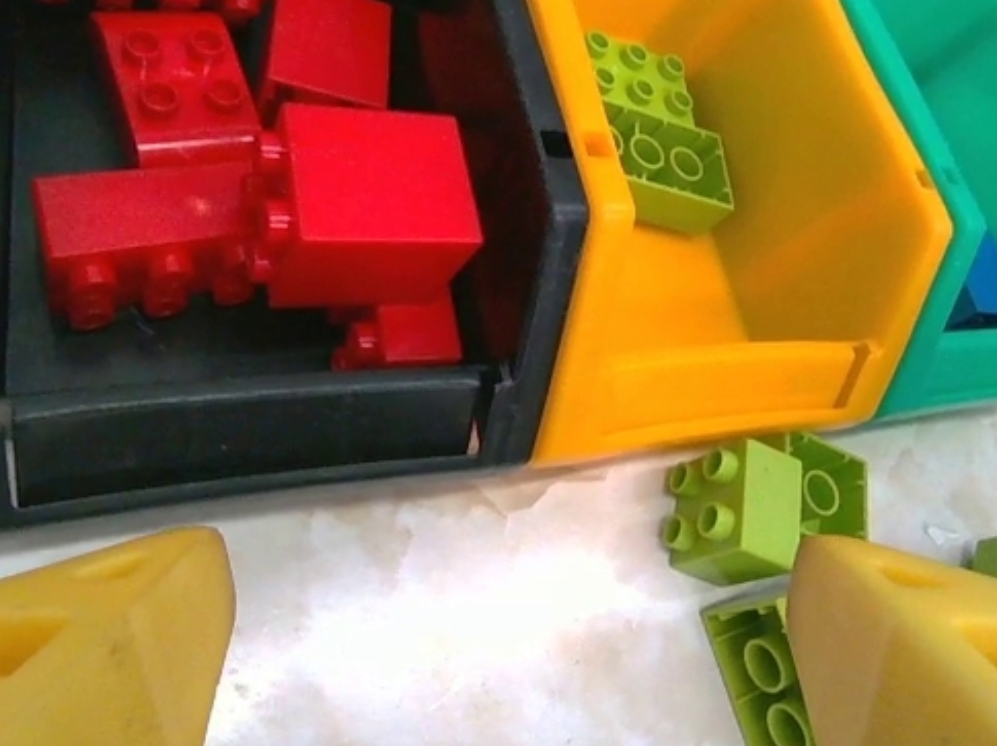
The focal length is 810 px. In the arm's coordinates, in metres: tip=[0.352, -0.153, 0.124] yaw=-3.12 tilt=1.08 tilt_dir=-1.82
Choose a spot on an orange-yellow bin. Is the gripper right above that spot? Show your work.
Orange-yellow bin: pixel (761, 323)
Where the gripper would land: (288, 667)
Offset right in the picture ≈ 0.139 m
Offset up in the picture ≈ 0.111 m
Picture right, in the arm's axes = (cos(yaw), sin(yaw)) = (cos(-3.12), sin(-3.12)) = (-1.000, -0.022)
Picture up, in the arm's axes = (-sin(yaw), cos(yaw)) = (0.022, -1.000)
Move = offset right × picture right + offset up × picture up = 0.139 × (-1.000, -0.022) + 0.111 × (0.022, -1.000) = (-0.137, -0.114) m
New position = tip + move = (0.352, -0.153) + (-0.137, -0.114) = (0.215, -0.267) m
Distance to move = √((-0.137)² + (-0.114)²) = 0.178 m
Lined up (within 0.02 m)? 0.178 ≥ 0.02, so no
